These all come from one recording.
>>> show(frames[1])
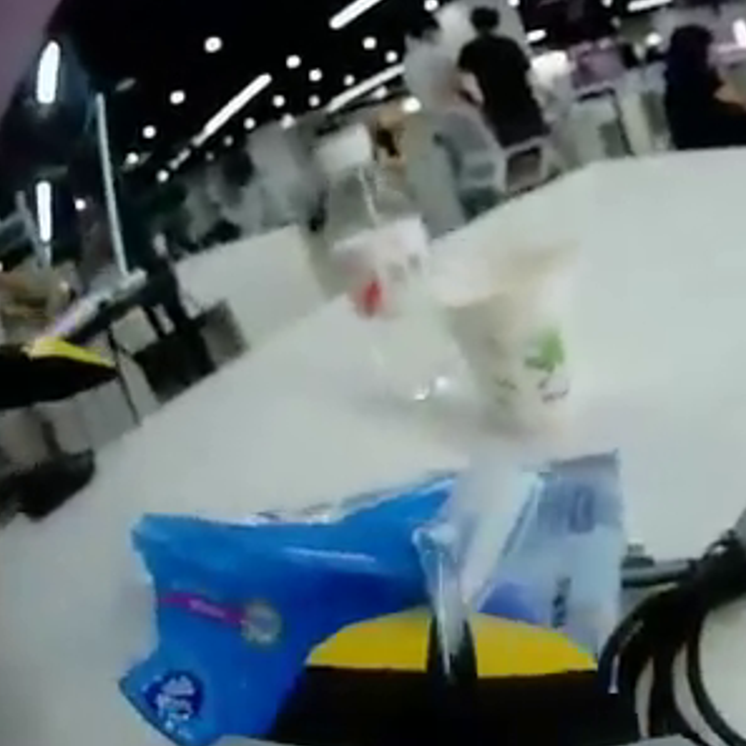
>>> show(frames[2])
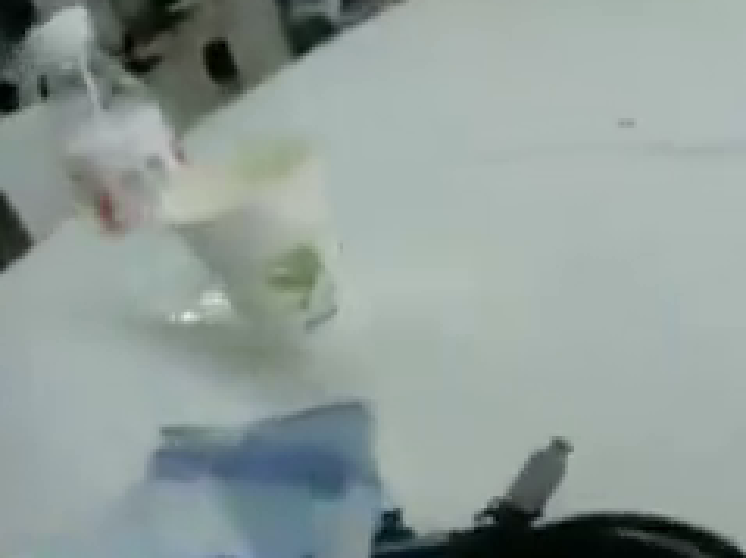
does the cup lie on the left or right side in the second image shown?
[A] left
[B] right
A

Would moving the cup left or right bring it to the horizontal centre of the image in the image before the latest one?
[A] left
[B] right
A

